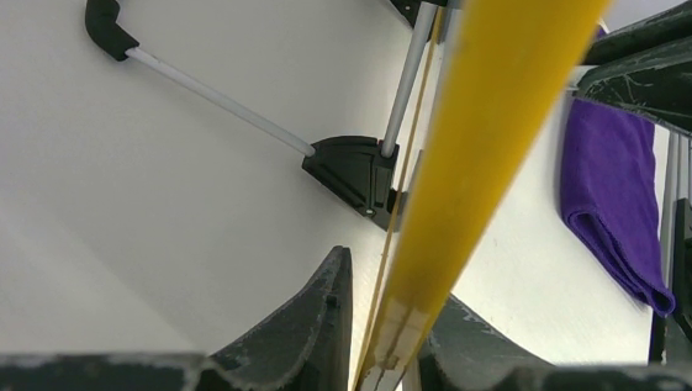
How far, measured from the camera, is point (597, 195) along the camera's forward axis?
1.327ft

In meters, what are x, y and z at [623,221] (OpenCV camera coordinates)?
(0.234, 0.022, 0.433)

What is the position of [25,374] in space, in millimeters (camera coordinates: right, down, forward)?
(-20, 11, 34)

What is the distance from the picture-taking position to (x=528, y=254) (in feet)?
1.139

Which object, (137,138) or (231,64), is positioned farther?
(231,64)

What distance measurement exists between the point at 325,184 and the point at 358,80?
7.6cm

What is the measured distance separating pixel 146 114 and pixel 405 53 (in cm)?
18.0

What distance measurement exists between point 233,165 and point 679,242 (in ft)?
1.664

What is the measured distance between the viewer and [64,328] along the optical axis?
0.164 m

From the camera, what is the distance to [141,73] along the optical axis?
0.688 feet

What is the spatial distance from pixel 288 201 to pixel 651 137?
1.687 ft

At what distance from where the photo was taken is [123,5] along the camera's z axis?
0.706ft

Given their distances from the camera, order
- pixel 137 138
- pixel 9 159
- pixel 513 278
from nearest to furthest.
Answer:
1. pixel 9 159
2. pixel 137 138
3. pixel 513 278

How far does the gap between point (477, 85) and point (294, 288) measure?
0.618 feet

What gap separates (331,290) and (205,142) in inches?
5.10

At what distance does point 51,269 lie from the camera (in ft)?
0.549

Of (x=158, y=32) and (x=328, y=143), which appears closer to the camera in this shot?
(x=158, y=32)

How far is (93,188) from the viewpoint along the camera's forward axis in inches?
7.23

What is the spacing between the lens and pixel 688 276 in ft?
1.656

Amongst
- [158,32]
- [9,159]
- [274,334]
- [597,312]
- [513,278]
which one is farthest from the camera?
[597,312]

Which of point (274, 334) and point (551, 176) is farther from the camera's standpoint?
point (551, 176)

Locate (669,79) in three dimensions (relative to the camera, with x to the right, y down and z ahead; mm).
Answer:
(128, -46, 201)

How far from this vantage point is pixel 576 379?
0.032 metres
